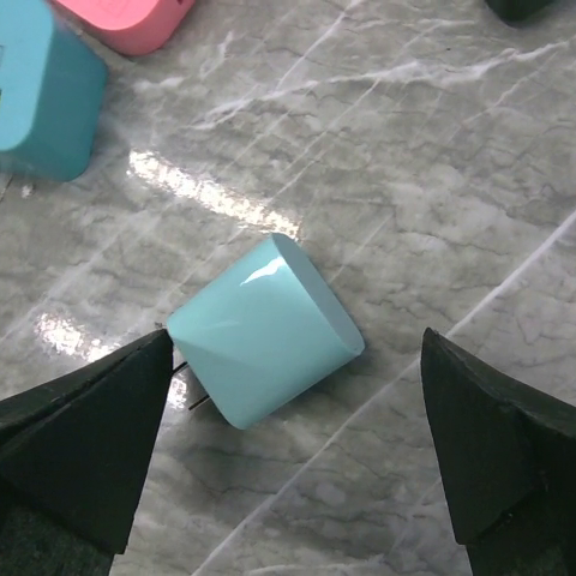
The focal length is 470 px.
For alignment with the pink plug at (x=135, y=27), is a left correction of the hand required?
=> Yes
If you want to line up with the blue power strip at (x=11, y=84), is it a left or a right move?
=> left
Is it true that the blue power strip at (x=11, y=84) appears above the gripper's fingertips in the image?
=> Yes
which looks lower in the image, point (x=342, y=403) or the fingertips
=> Point (x=342, y=403)
